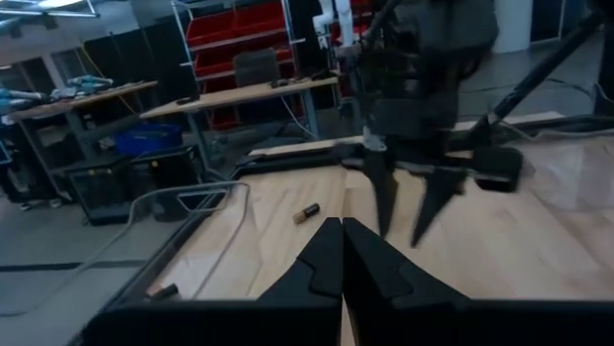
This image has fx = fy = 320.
Point (551, 64) is how far from the camera, in cm?
55.7cm

What's farther from the viewpoint: point (438, 91) or point (142, 121)?
point (142, 121)

Which of these is closer to the viewer: point (587, 76) or point (419, 255)?
point (419, 255)

Work out which of point (572, 235) and point (88, 65) is closer to the camera.
point (572, 235)

